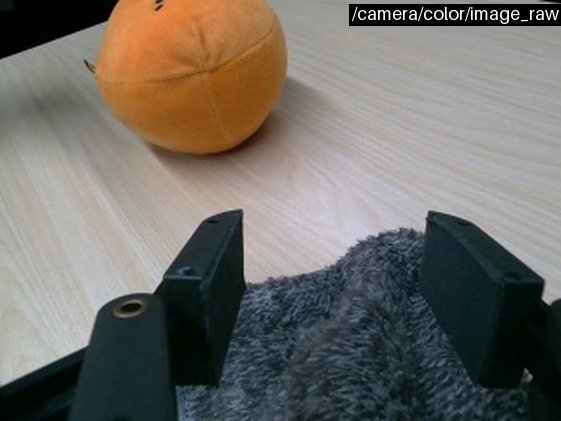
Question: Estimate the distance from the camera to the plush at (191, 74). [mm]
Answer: 214

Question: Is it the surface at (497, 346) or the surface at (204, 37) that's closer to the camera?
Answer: surface at (497, 346)

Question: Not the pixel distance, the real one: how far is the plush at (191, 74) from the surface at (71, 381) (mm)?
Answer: 184

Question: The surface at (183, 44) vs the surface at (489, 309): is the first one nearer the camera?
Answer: nope

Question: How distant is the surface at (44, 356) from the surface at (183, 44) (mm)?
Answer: 173

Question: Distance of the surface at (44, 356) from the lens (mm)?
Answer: 186

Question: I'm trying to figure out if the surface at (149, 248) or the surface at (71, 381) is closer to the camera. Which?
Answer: surface at (71, 381)

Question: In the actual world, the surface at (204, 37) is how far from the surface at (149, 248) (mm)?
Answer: 123

